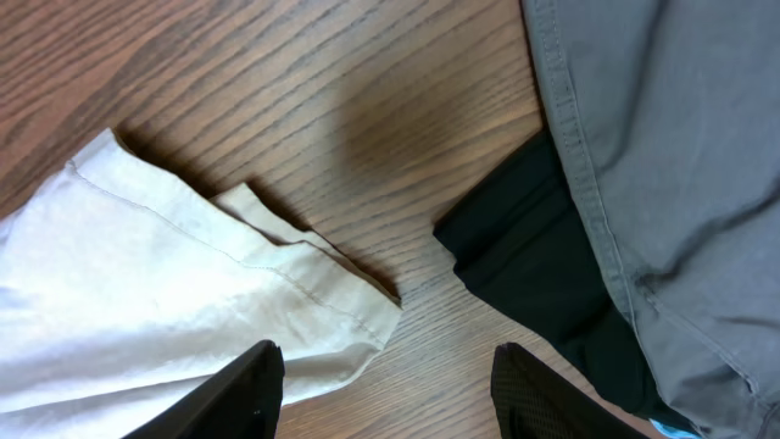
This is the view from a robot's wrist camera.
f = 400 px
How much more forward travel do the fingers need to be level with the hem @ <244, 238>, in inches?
6
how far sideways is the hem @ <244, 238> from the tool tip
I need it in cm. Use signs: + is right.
-9
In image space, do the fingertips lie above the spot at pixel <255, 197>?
no
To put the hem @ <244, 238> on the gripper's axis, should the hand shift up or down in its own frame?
down
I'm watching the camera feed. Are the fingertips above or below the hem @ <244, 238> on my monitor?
below
